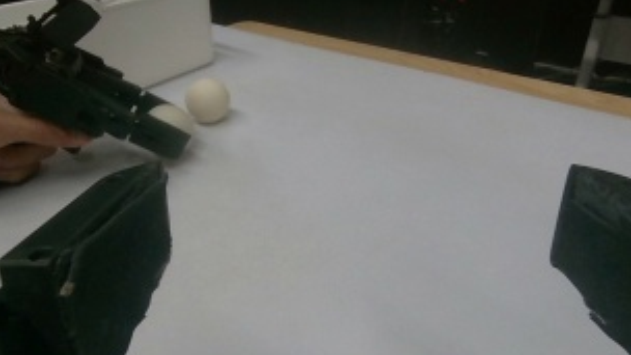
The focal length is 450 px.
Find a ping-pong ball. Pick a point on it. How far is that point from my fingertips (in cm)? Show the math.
Where the fingertips would meet: at (350, 187), depth ≈ 11.2 cm
Ping-pong ball: at (206, 98), depth ≈ 39.7 cm
Forward = object depth - fingertip depth = 39.7 - 11.2 = 28.5 cm
Right of the fingertips ≈ -10.4 cm
Down from the fingertips ≈ -6.1 cm
Total distance = √(forward² + right² + down²) = √(28.5² + (-10.4)² + (-6.1)²) = 30.9 cm
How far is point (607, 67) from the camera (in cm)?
175.5
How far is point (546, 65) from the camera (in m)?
1.830
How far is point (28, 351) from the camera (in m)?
0.067
